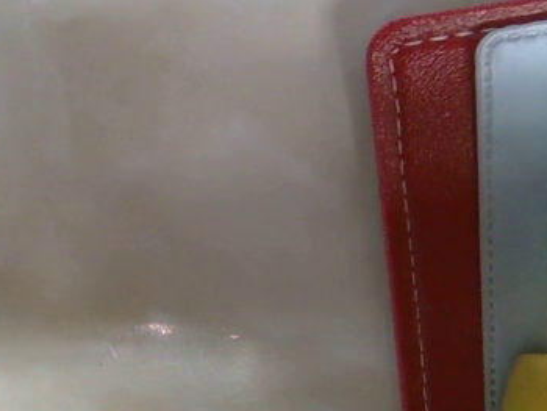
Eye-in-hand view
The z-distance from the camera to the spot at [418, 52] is 9 centimetres.
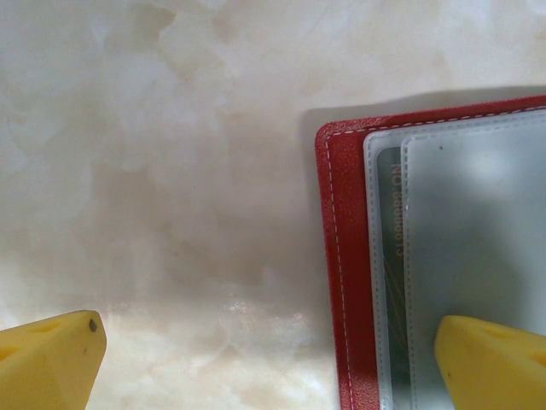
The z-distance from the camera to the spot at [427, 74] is 9 centimetres.
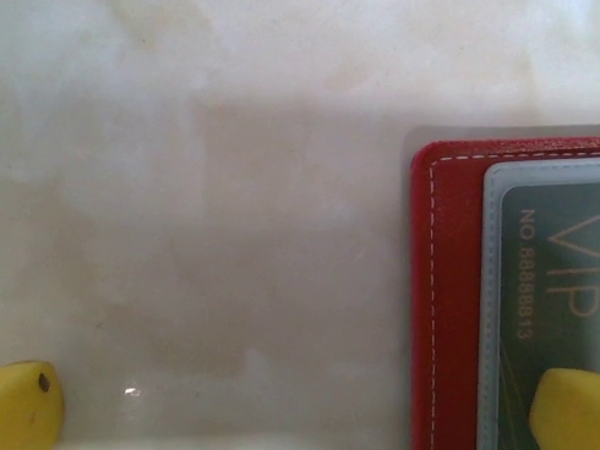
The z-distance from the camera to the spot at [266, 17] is 9 centimetres.
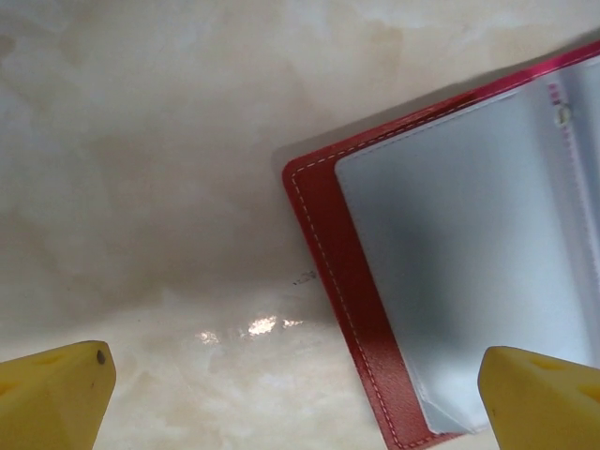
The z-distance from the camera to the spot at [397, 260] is 11 centimetres.
